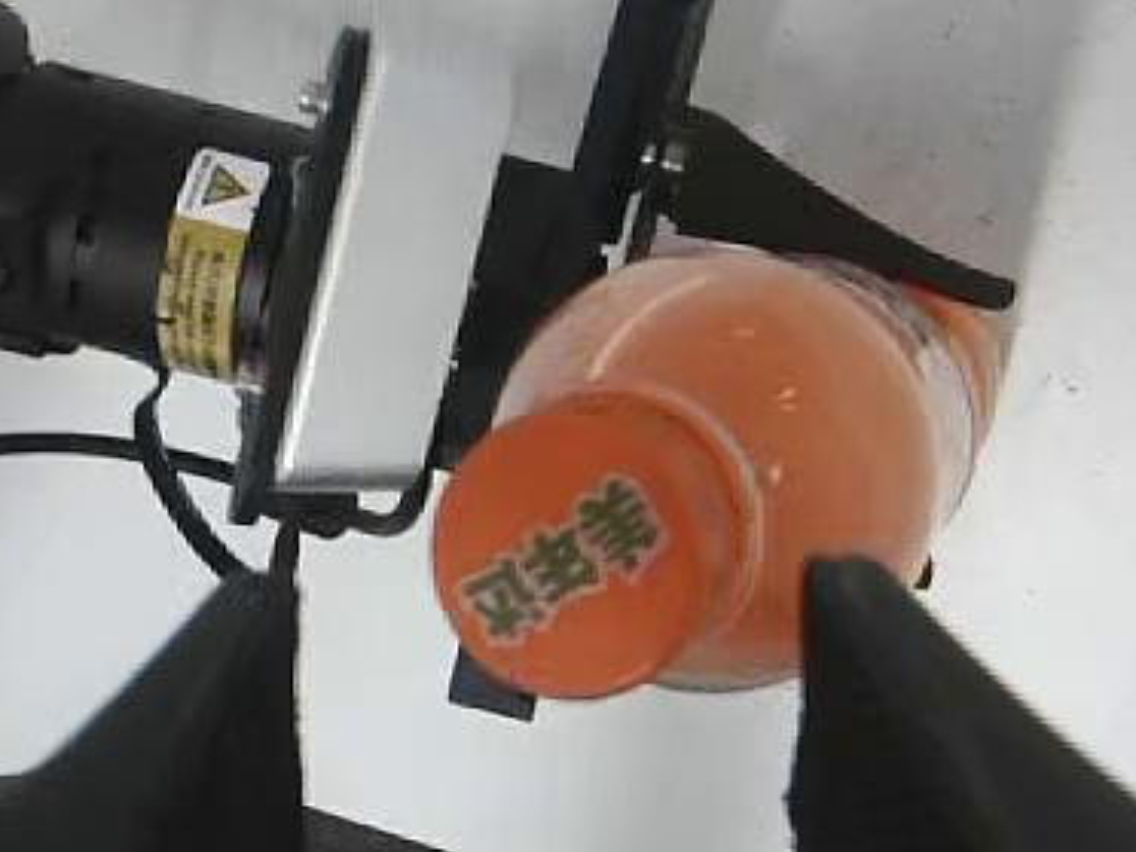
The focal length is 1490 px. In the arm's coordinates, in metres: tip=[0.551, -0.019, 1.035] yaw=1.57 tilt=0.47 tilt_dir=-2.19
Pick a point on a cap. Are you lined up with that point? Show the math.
Cap: pixel (572, 545)
Where the gripper would land: (639, 592)
Error right in the image ≈ -0.007 m
Error up in the image ≈ 0.004 m
Image right, in the arm's axes = (cos(yaw), sin(yaw)) = (cos(1.57), sin(1.57)) = (0.001, 1.000)
Image up, in the arm's axes = (-sin(yaw), cos(yaw)) = (-1.000, 0.001)
Move = error right * image right + error up * image up = -0.007 * (0.001, 1.000) + 0.004 * (-1.000, 0.001) = (-0.004, -0.007) m
Goal = tip + move = (0.551, -0.019) + (-0.004, -0.007) = (0.547, -0.026) m
Length of the move = sqrt((-0.004)^2 + (-0.007)^2) = 0.008 m
Lined up (within 0.02 m)? 0.008 < 0.02, so yes
